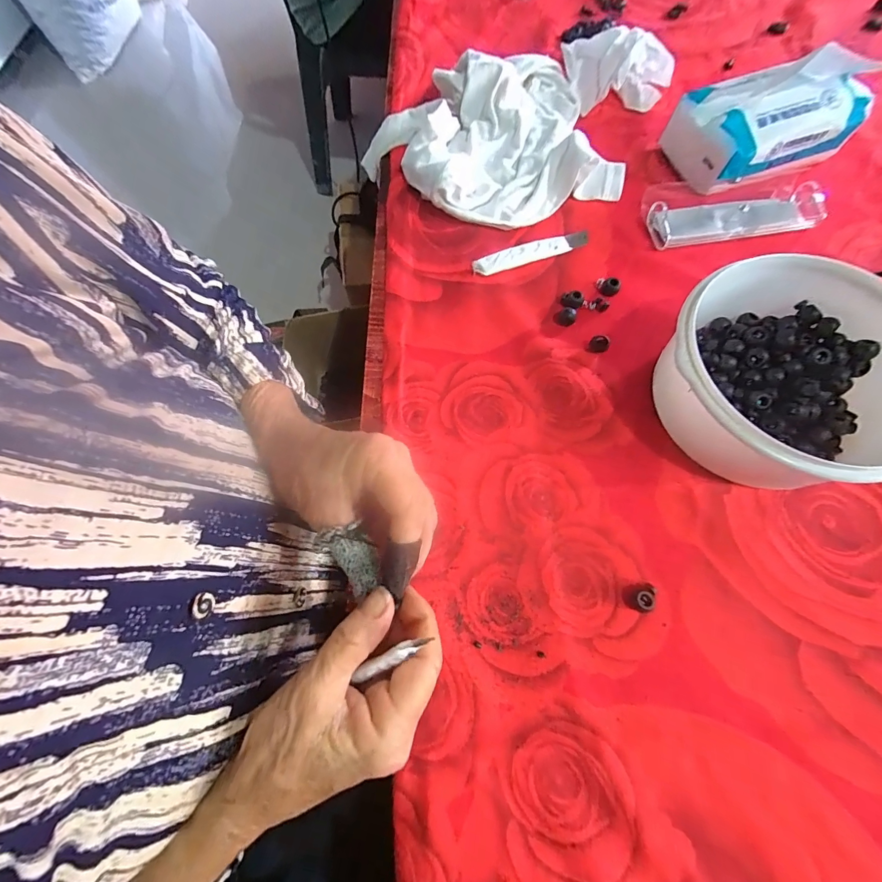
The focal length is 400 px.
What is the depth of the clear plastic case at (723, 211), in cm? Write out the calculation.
Edges: (643, 218), (825, 193)
True size ≈ 18.0 cm
Size in the image = √((825 - 643)² + (218 - 193)²) = 184 px
Distance = focal length × true size / size in the image = 400 × 18.0 / 184 = 39.1 cm
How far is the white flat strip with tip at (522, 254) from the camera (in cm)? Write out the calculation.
Edges: (471, 270), (587, 235)
True size ≈ 11.5 cm
Size in the image = √((587 - 471)² + (270 - 235)²) = 121 px
Distance = focal length × true size / size in the image = 400 × 11.5 / 121 = 38.0 cm
